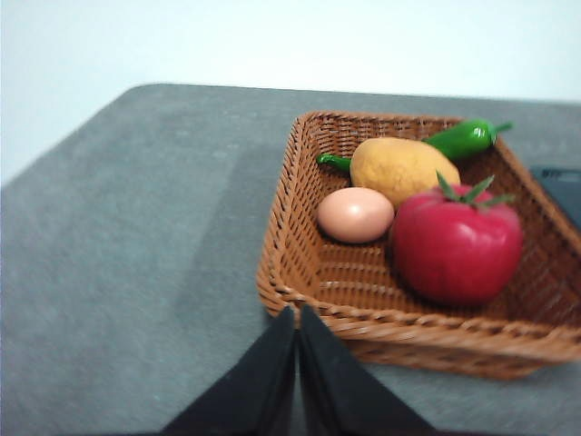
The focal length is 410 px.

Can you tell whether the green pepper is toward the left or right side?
Right

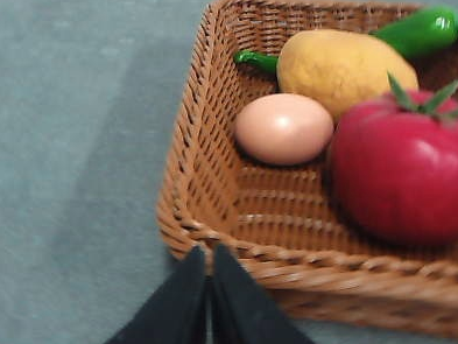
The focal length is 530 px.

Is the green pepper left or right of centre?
Right

